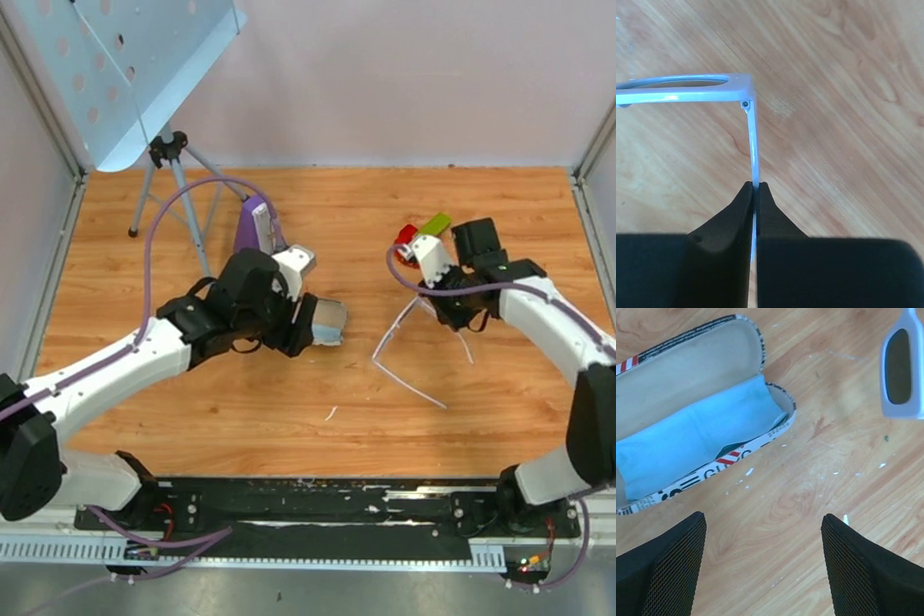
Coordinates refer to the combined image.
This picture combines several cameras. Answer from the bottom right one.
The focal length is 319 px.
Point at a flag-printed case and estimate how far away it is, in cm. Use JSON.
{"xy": [673, 409], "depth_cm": 25.3}
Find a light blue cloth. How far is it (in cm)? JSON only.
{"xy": [695, 431], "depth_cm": 25.2}
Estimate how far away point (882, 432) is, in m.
0.297
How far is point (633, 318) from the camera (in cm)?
25.5
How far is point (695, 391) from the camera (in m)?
0.258
